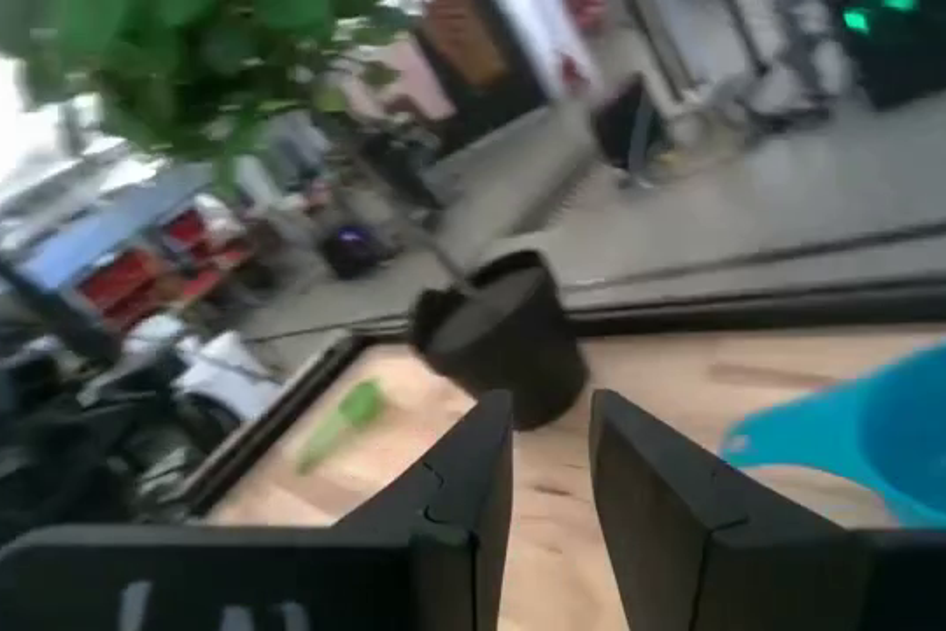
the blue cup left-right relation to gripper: right
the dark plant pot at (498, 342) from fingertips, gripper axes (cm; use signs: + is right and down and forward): (-1.0, 9.5, 25.9)
